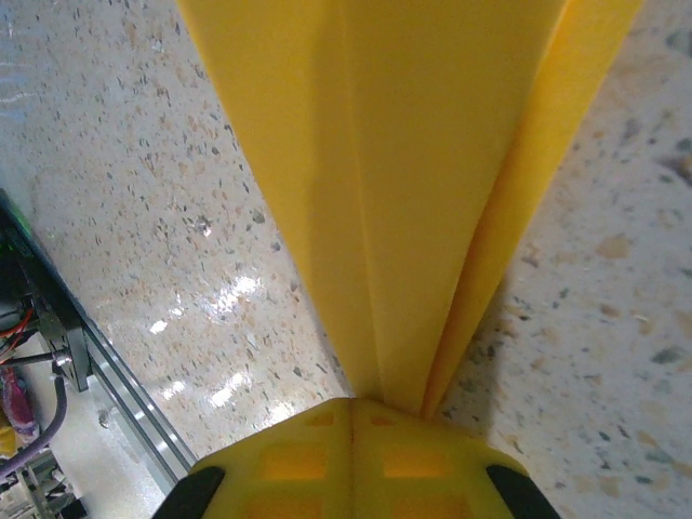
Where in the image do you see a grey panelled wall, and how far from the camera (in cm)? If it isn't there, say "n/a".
n/a
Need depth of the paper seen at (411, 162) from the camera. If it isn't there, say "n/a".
7 centimeters
